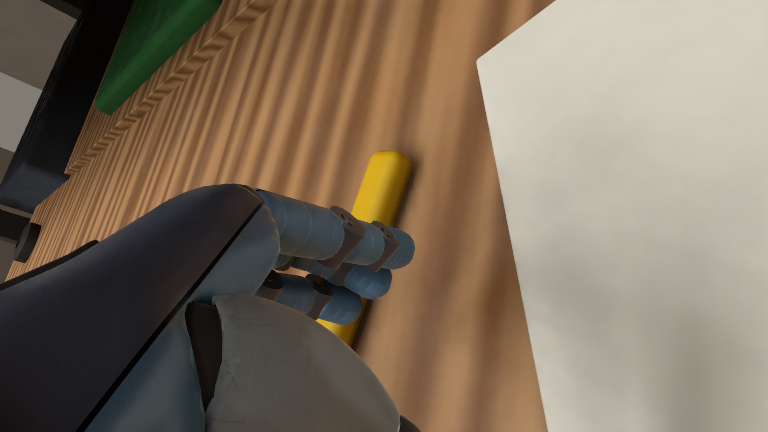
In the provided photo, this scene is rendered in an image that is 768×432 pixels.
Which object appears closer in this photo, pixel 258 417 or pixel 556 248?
pixel 258 417

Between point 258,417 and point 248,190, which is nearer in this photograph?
point 258,417

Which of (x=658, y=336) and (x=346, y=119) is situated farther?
(x=346, y=119)

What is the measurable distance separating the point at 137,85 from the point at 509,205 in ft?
2.894

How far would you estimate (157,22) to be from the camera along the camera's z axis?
2.633 ft

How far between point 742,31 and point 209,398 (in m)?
0.176

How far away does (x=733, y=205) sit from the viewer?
14.5 centimetres

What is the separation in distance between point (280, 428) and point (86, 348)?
28 millimetres

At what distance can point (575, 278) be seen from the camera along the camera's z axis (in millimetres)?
173

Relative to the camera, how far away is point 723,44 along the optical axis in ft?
0.536

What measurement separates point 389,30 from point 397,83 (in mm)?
49

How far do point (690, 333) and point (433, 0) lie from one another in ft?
0.750

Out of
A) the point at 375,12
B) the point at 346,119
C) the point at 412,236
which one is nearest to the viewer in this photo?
the point at 412,236

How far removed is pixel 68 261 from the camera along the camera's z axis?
82mm

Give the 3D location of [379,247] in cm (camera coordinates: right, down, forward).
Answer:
(-0.1, 1.0, 16.5)

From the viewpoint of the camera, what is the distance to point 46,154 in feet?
4.579

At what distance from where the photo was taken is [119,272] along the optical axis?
0.244ft

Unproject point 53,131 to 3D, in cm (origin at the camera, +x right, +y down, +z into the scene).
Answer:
(-87.1, -22.3, 141.4)

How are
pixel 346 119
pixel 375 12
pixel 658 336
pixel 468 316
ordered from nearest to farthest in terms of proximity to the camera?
1. pixel 658 336
2. pixel 468 316
3. pixel 346 119
4. pixel 375 12

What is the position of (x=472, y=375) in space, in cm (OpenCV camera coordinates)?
(3.2, 5.8, 19.4)

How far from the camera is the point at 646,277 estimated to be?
15.6 cm

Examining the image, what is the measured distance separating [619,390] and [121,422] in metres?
0.134

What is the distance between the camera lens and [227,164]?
45.7 cm
